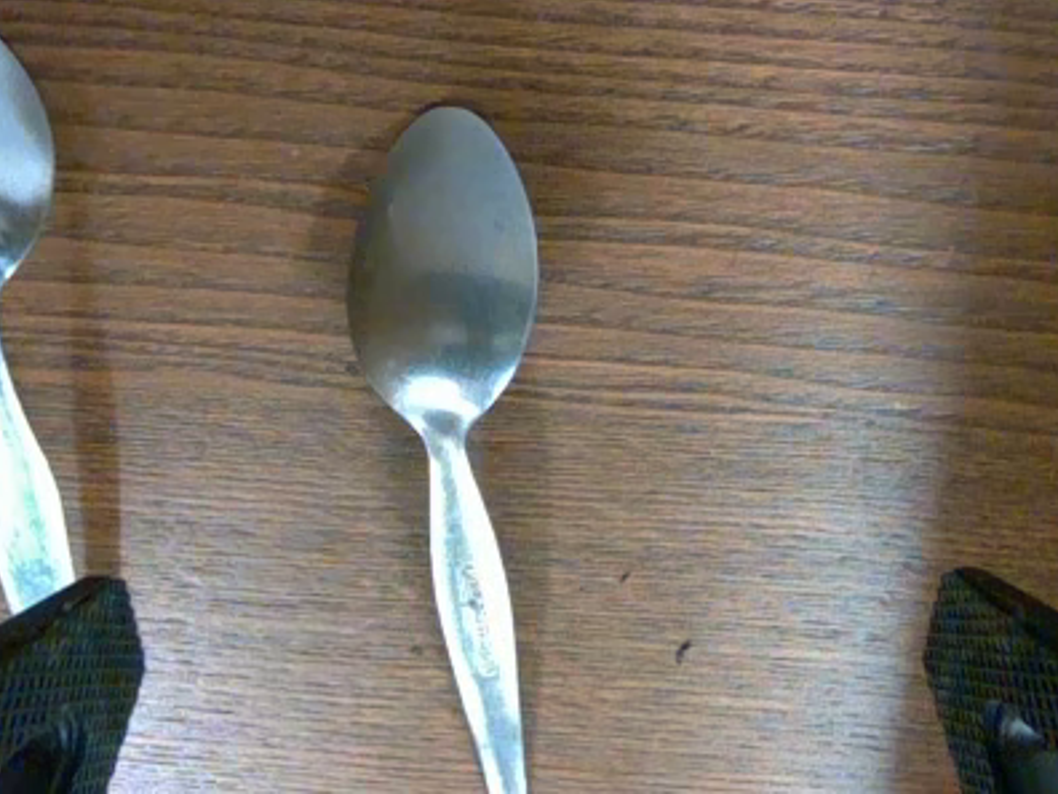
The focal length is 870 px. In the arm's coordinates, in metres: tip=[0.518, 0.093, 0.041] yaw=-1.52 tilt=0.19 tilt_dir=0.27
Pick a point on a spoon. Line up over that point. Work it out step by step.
Spoon: at (444, 249)
Where the gripper would land: (547, 445)
Error right in the picture ≈ -0.015 m
Error up in the picture ≈ 0.034 m
Picture right, in the arm's axes = (cos(yaw), sin(yaw)) = (cos(-1.52), sin(-1.52)) = (0.051, -0.999)
Picture up, in the arm's axes = (-sin(yaw), cos(yaw)) = (0.999, 0.051)
Move = error right × picture right + error up × picture up = -0.015 × (0.051, -0.999) + 0.034 × (0.999, 0.051) = (0.033, 0.017) m
New position = tip + move = (0.518, 0.093) + (0.033, 0.017) = (0.551, 0.110) m
Length of the move = √(0.033² + 0.017²) = 0.037 m
Already lined up (within 0.02 m)? 0.037 ≥ 0.02, so no
